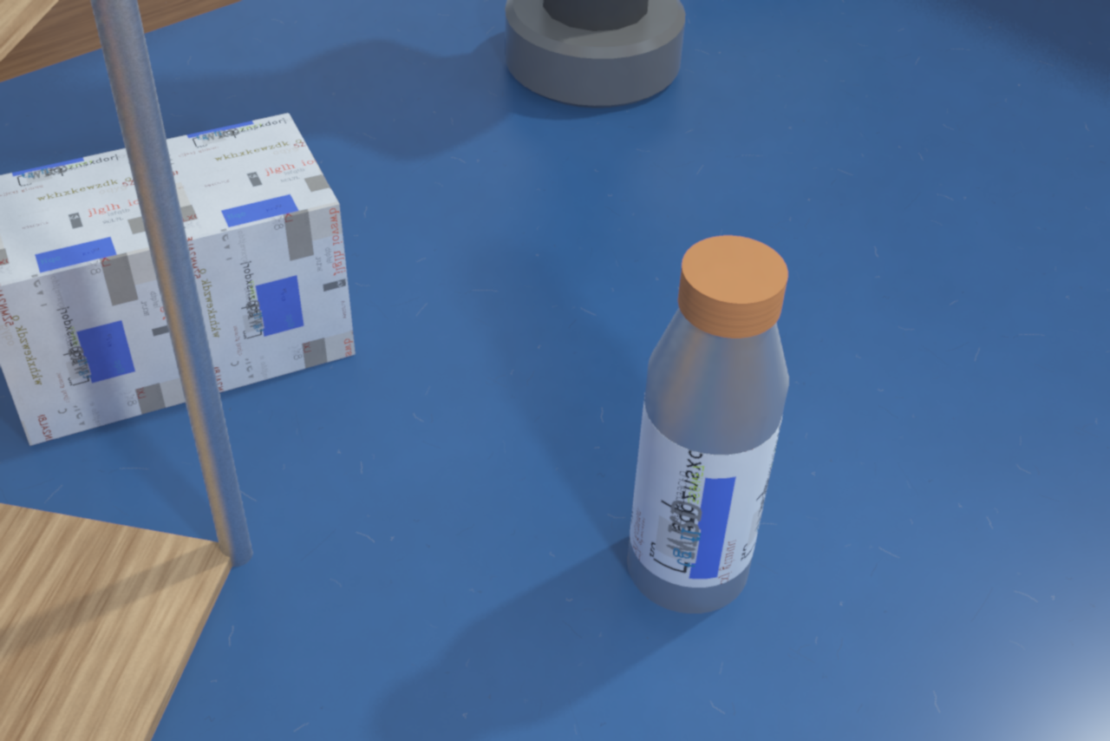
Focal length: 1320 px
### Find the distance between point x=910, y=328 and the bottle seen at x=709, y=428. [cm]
20.5

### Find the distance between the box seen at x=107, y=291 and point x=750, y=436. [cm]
23.4

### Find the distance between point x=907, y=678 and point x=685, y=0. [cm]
45.2

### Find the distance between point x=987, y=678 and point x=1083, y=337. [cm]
18.7

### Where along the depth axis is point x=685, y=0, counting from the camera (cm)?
76.0

